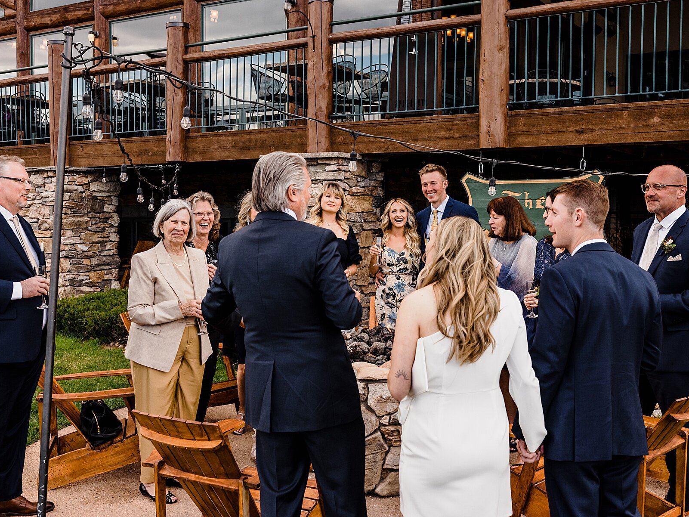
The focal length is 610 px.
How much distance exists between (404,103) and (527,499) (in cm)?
577

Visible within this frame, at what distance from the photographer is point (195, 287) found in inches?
161

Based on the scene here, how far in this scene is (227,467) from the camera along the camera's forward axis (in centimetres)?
288

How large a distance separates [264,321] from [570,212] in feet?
4.57

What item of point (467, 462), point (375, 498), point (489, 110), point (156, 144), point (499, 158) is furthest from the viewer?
point (156, 144)

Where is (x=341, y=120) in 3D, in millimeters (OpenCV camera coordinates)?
(-34, -1864, 8299)

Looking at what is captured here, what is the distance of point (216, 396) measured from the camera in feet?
16.4

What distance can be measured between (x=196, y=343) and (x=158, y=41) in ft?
32.6

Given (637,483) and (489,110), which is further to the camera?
(489,110)

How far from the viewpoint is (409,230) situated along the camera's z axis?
221 inches

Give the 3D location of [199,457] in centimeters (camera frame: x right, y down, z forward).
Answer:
(-67, 92, 286)

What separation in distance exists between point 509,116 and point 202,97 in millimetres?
3976

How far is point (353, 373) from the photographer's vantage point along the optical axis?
112 inches

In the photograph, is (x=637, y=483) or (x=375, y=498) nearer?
(x=637, y=483)

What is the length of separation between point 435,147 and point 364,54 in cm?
239

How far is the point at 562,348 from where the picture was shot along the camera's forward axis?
8.12ft

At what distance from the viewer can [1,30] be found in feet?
44.4

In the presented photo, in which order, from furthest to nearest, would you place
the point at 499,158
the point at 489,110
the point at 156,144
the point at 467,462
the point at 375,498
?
the point at 156,144 → the point at 499,158 → the point at 489,110 → the point at 375,498 → the point at 467,462

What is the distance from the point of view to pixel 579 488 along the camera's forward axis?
254 centimetres

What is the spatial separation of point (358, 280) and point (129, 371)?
12.5ft

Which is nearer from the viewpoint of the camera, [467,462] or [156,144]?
[467,462]

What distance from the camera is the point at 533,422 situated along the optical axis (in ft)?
8.20

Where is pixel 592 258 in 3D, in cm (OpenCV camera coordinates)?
(103, 0, 252)
